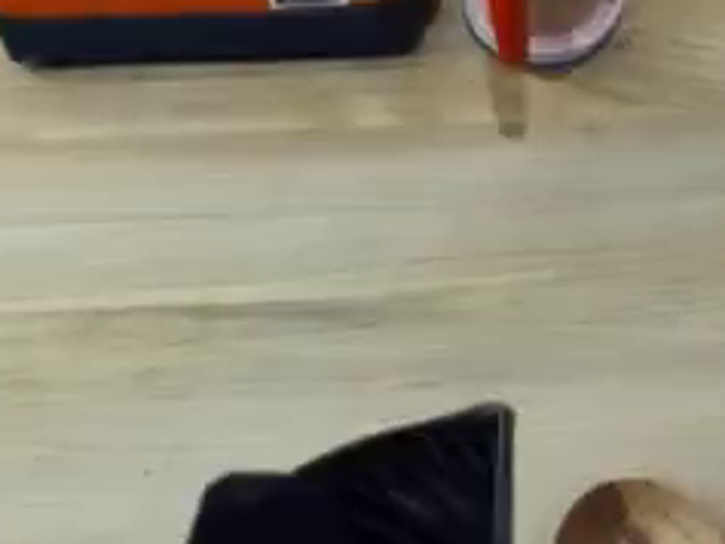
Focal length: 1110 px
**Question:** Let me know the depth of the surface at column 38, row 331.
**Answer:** ~0.535 m

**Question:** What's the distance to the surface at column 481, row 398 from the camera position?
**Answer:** ~0.494 m

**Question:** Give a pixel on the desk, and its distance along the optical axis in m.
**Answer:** column 463, row 239, 0.530 m

